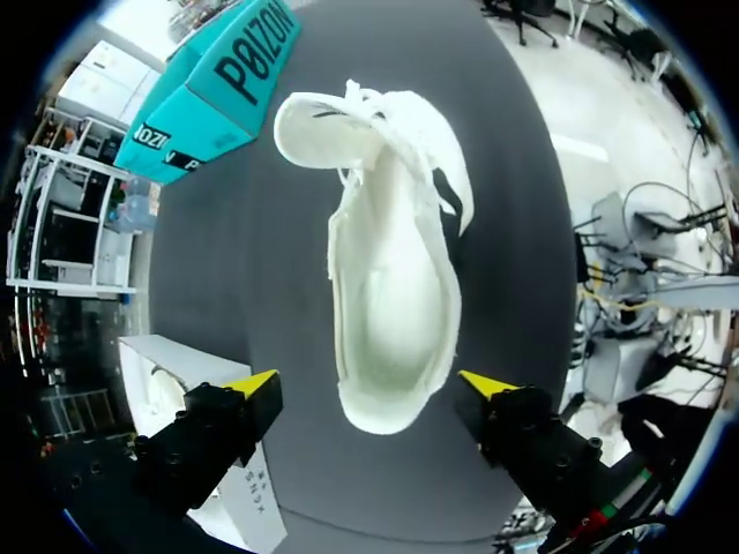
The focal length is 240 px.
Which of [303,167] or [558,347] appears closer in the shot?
[558,347]

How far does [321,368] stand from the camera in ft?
0.81

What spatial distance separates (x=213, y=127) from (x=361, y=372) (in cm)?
36.1

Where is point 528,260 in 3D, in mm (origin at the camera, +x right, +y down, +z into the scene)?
(151, -23, 200)

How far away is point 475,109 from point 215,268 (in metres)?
0.40

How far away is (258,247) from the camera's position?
27.4cm

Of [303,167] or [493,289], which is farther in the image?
[303,167]

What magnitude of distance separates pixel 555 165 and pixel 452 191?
15.8 centimetres

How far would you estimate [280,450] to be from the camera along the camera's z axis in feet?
0.84

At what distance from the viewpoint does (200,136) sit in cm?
24.5

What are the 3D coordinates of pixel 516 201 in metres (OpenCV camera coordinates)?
(0.146, -0.083, 0.204)

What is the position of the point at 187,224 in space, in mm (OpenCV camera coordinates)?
(-315, -102, 323)

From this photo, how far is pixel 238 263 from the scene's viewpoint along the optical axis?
0.28 metres

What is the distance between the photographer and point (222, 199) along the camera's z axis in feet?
0.98

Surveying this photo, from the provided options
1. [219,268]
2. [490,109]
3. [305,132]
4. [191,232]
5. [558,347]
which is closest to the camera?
[305,132]

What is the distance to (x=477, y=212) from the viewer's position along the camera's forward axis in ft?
0.70

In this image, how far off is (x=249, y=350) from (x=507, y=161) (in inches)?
14.63

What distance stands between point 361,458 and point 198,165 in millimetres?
525

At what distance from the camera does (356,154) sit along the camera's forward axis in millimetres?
134

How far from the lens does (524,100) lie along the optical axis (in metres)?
0.20

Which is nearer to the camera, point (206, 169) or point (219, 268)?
point (219, 268)

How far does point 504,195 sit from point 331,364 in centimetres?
24.8

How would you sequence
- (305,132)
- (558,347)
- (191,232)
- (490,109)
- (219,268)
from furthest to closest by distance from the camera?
(191,232)
(219,268)
(490,109)
(558,347)
(305,132)
